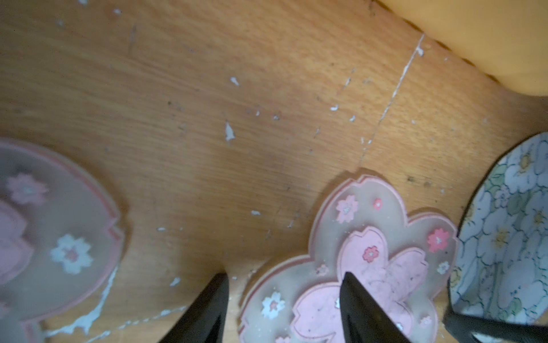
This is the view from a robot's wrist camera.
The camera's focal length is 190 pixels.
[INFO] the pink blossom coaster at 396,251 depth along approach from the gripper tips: 3 centimetres
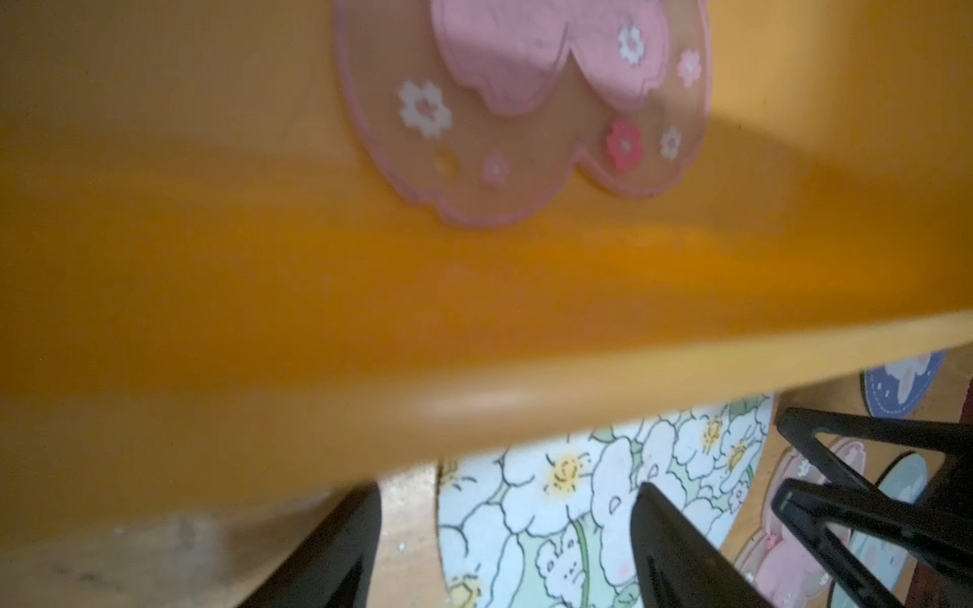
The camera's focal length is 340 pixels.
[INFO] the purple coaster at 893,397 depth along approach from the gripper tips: 13 centimetres
